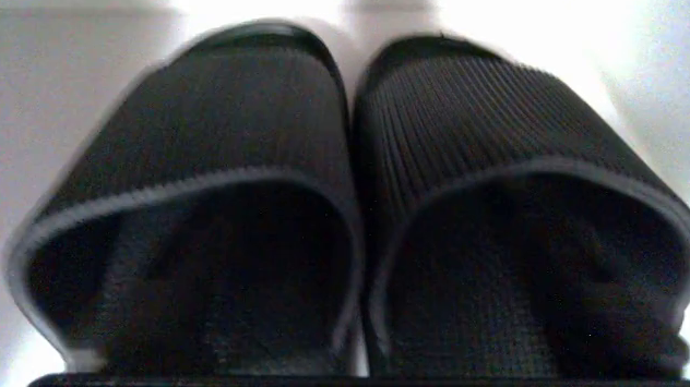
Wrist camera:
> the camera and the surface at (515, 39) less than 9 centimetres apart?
no
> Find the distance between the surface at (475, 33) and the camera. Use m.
Estimated at 0.231 metres.
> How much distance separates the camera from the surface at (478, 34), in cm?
I'd say 23.0 centimetres.
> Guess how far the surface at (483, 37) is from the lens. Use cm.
About 22.9 centimetres.
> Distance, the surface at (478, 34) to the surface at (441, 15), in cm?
Best guess: 2.7 centimetres.
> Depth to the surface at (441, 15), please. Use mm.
It's 234 millimetres away.
